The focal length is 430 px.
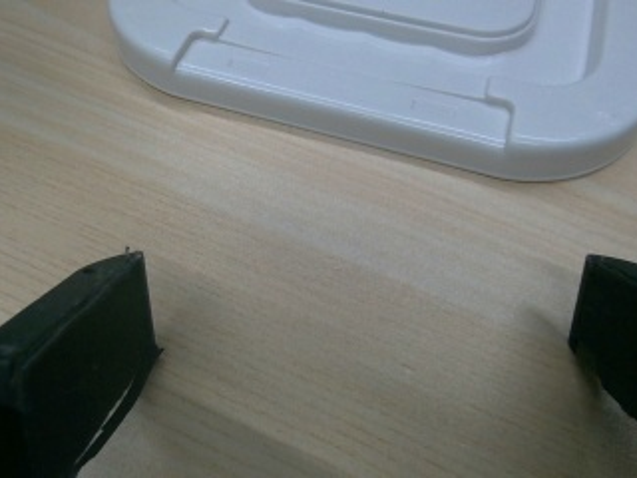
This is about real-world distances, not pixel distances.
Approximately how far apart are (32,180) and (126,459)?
0.08 metres

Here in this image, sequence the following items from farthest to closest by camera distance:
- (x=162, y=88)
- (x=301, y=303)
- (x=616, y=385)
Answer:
(x=162, y=88) > (x=301, y=303) > (x=616, y=385)

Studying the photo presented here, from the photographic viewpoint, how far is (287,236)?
10.9 centimetres

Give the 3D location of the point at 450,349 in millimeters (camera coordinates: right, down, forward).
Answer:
(29, 25, 96)

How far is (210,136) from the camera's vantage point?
12.4cm

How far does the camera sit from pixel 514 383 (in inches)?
3.63

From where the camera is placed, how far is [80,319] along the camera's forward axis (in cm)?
6.1

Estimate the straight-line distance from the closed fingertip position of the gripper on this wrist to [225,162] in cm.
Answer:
4.6

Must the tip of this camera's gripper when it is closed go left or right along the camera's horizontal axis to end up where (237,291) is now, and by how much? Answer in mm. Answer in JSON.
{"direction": "left", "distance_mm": 29}

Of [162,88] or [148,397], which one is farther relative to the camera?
[162,88]

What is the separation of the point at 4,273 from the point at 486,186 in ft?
0.41

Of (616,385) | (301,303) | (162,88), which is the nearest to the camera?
(616,385)

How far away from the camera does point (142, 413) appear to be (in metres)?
0.09

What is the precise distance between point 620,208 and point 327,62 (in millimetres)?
89

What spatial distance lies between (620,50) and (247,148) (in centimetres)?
10.9

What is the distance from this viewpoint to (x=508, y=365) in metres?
0.09

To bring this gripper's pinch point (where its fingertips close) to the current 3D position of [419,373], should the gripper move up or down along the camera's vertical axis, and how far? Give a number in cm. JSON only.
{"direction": "down", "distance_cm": 2.3}

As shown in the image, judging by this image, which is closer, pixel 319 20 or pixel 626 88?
pixel 626 88

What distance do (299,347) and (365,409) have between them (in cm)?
1.9

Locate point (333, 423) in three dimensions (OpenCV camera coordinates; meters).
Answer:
(0.003, 0.038, 0.089)

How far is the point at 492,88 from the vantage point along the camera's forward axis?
0.12 m

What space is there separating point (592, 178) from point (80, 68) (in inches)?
6.16

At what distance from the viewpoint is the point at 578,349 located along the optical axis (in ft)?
0.31

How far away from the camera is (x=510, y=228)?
11.0 cm

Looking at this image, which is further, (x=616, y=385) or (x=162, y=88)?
(x=162, y=88)

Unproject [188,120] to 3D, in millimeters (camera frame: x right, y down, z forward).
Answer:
(-38, -35, 127)

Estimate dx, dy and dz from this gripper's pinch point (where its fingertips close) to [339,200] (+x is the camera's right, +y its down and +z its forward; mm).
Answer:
(-4, -17, 2)
